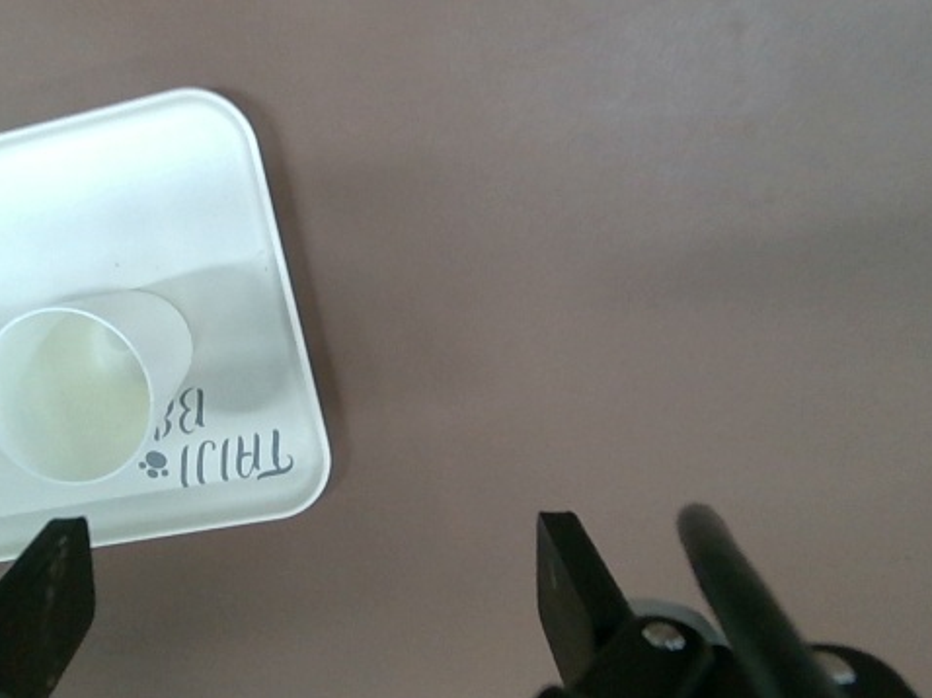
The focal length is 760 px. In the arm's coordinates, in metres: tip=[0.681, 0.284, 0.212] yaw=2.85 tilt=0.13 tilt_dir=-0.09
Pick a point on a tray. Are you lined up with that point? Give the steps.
Tray: at (69, 199)
Spot straight below the gripper: (392, 309)
Offset right in the image ~ -0.163 m
Offset up in the image ~ 0.056 m
Image right, in the arm's axes = (cos(yaw), sin(yaw)) = (cos(2.85), sin(2.85)) = (-0.958, 0.287)
Image up, in the arm's axes = (-sin(yaw), cos(yaw)) = (-0.287, -0.958)
Move = offset right * image right + offset up * image up = -0.163 * (-0.958, 0.287) + 0.056 * (-0.287, -0.958) = (0.140, -0.100) m
Goal = tip + move = (0.681, 0.284) + (0.140, -0.100) = (0.821, 0.184) m
Length of the move = sqrt(0.140**2 + (-0.100)**2) = 0.172 m
Lined up (within 0.02 m)? 0.172 >= 0.02, so no
